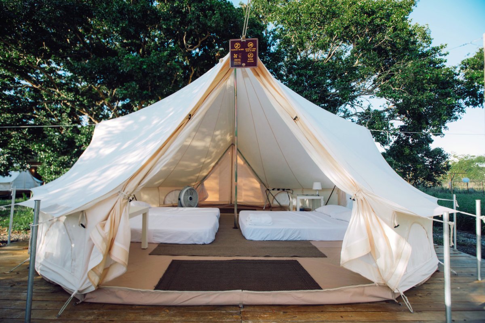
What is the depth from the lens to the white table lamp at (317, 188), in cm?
605.9
